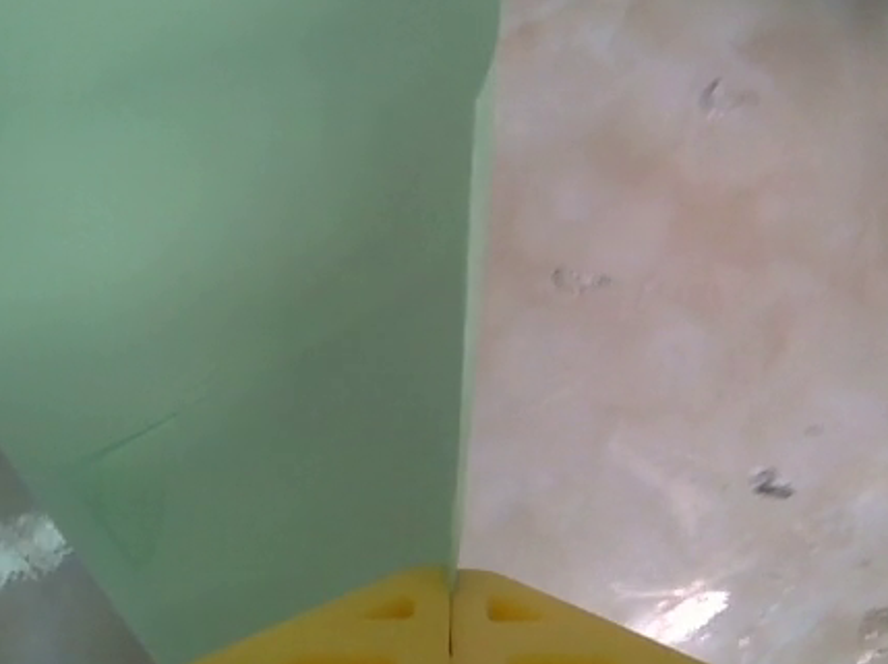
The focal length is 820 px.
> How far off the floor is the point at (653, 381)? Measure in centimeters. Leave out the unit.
0.0
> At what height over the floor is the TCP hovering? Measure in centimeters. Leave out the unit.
4.5
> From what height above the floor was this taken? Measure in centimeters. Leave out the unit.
13.9
